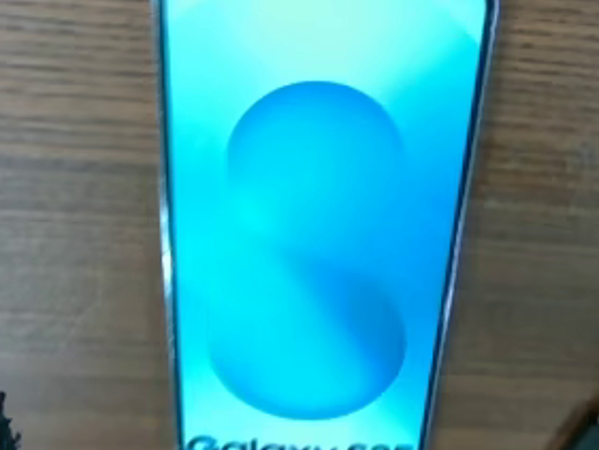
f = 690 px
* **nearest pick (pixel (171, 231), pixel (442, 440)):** pixel (171, 231)
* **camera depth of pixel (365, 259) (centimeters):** 17
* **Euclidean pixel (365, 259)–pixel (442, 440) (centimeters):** 7
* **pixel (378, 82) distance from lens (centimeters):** 15
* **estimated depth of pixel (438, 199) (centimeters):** 16
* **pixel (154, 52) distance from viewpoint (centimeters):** 16
